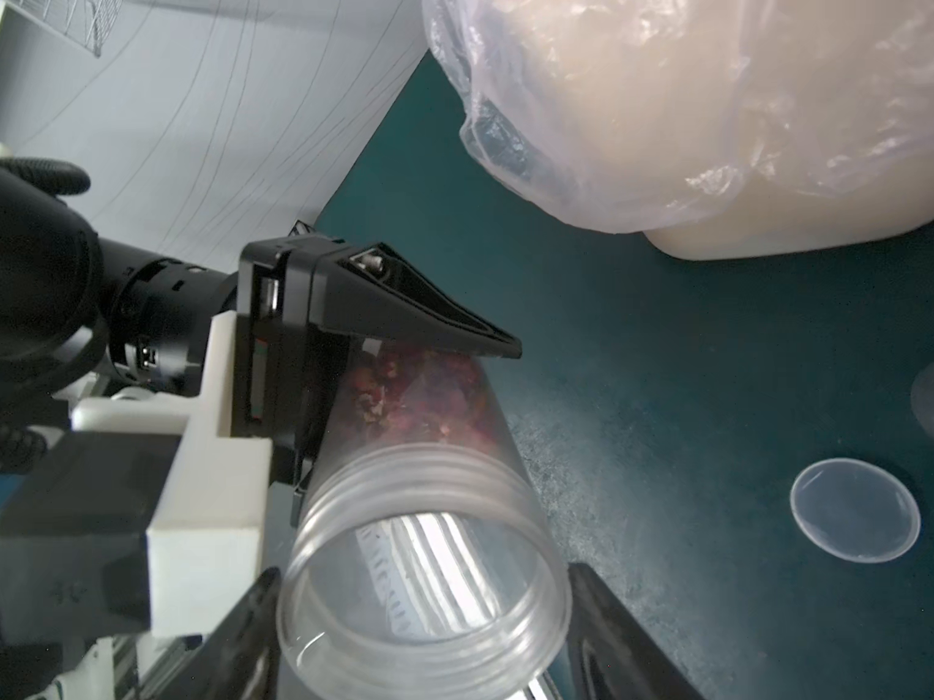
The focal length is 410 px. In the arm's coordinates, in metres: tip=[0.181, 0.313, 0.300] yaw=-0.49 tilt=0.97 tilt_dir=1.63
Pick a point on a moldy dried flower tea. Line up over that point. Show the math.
Moldy dried flower tea: pixel (428, 381)
Where the gripper would land: (651, 531)
Error right in the picture ≈ -0.013 m
Error up in the picture ≈ 0.054 m
Picture right, in the arm's axes = (cos(yaw), sin(yaw)) = (cos(-0.49), sin(-0.49)) = (0.882, -0.471)
Picture up, in the arm's axes = (-sin(yaw), cos(yaw)) = (0.471, 0.882)
Move = error right × picture right + error up × picture up = -0.013 × (0.882, -0.471) + 0.054 × (0.471, 0.882) = (0.014, 0.054) m
Goal = tip + move = (0.181, 0.313) + (0.014, 0.054) = (0.195, 0.367) m
Distance to move = √(0.014² + 0.054²) = 0.056 m
Lined up before moving (within 0.02 m)? 0.056 ≥ 0.02, so no
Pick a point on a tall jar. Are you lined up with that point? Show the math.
Tall jar: pixel (453, 484)
Where the gripper would land: (651, 531)
Error right in the picture ≈ 0.013 m (measured in the arm's xy plane; from this camera angle, the point appears left of the landing spot)
Error up in the picture ≈ 0.022 m
Picture right, in the arm's axes = (cos(yaw), sin(yaw)) = (cos(-0.49), sin(-0.49)) = (0.882, -0.471)
Picture up, in the arm's axes = (-sin(yaw), cos(yaw)) = (0.471, 0.882)
Move = error right × picture right + error up × picture up = 0.013 × (0.882, -0.471) + 0.022 × (0.471, 0.882) = (0.022, 0.013) m
Goal = tip + move = (0.181, 0.313) + (0.022, 0.013) = (0.203, 0.326) m
Distance to move = √(0.022² + 0.013²) = 0.026 m
Lined up (within 0.02 m)? 0.026 ≥ 0.02, so no
